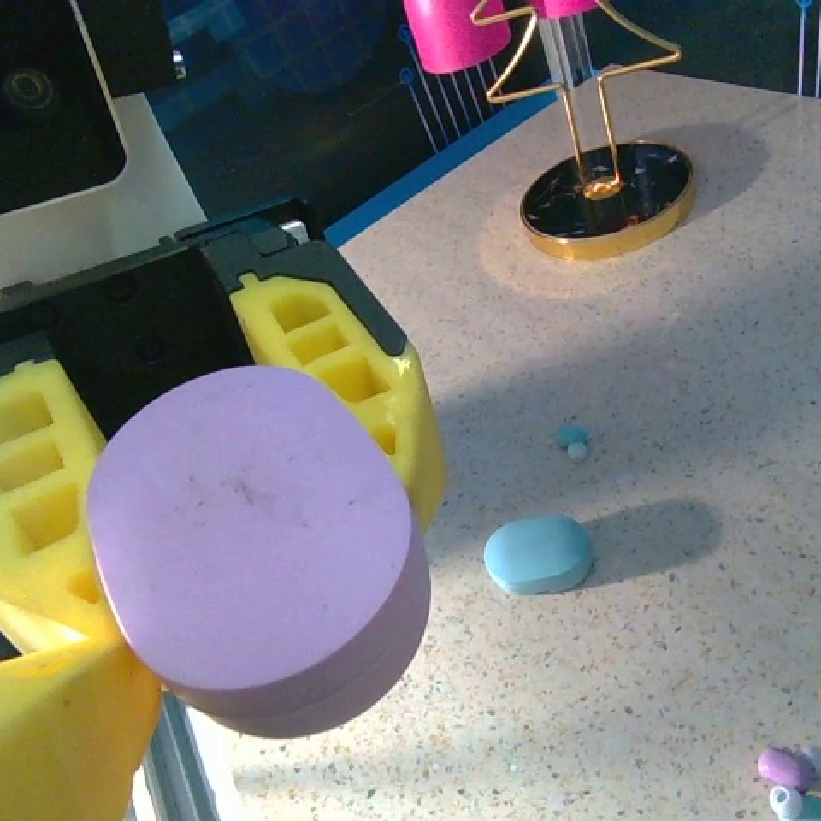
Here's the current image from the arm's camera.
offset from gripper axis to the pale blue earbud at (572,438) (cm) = right: 5.7, down: 13.2
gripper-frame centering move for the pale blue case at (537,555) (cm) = right: 2.9, down: 15.8
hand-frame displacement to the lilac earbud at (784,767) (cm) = right: 12.5, down: 18.1, forward: 11.6
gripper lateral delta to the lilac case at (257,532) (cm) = left: 3.1
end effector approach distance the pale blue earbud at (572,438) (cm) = 31.5
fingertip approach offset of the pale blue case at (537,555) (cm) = 22.9
